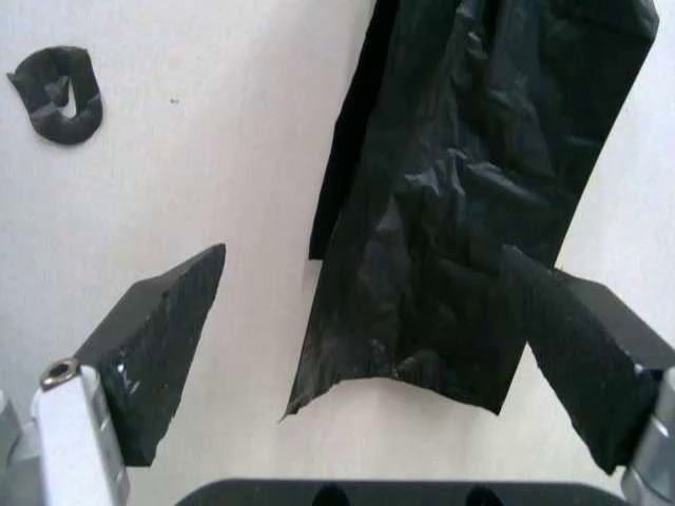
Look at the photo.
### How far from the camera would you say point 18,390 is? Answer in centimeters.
Estimated at 35.7 cm.

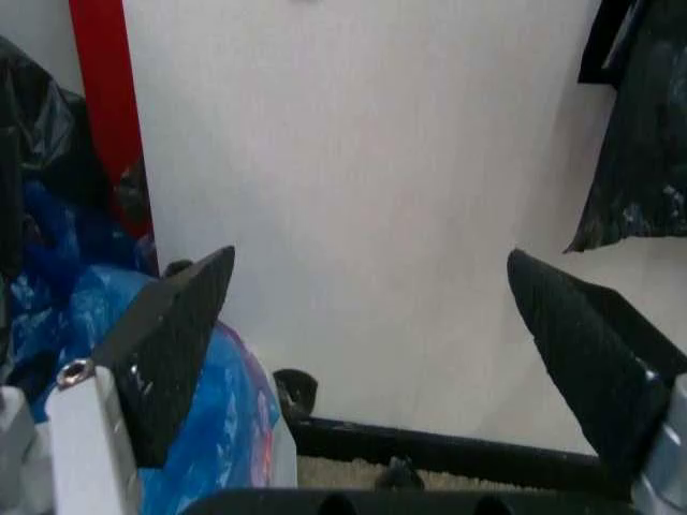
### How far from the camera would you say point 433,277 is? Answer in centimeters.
Estimated at 40.0 cm.

